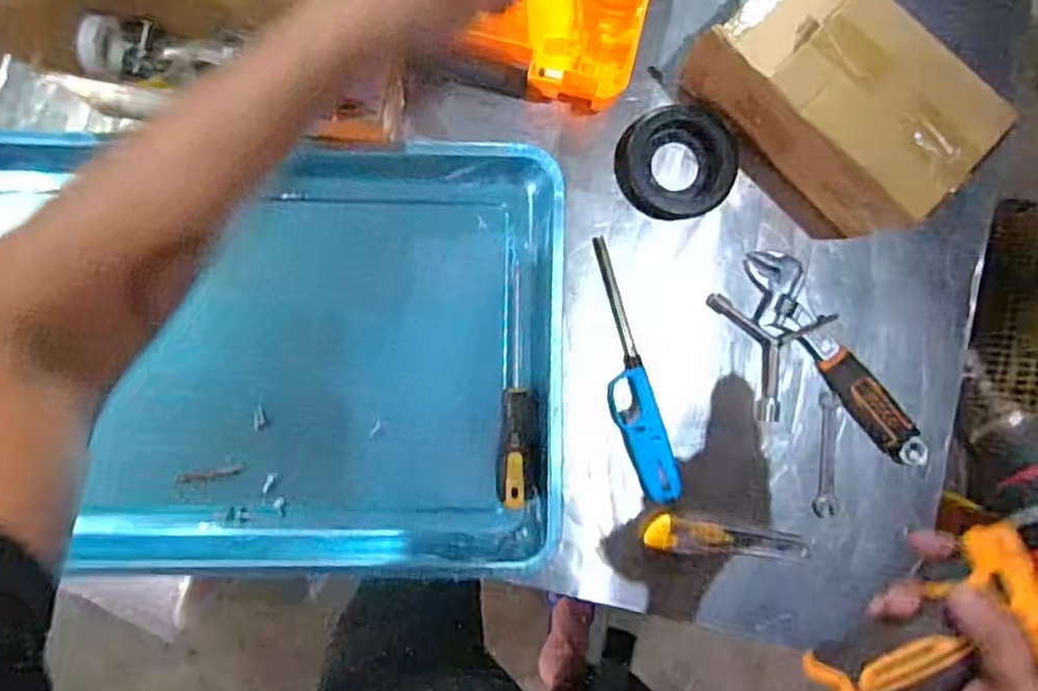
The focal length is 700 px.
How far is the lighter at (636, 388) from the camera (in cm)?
67.3
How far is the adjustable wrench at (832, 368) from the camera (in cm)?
68.4
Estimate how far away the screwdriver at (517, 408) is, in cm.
66.2
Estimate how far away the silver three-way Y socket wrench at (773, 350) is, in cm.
68.2
